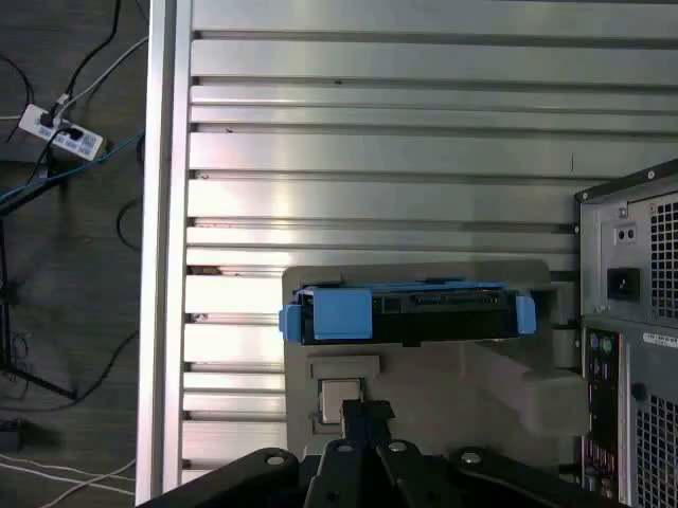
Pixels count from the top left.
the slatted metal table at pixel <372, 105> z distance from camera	355 mm
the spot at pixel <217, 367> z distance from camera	348 mm
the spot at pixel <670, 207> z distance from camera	271 mm
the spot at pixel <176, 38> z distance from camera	356 mm
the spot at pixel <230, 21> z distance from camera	357 mm
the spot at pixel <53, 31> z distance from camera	1222 mm
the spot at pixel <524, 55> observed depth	356 mm
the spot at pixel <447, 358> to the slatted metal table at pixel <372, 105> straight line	219 mm
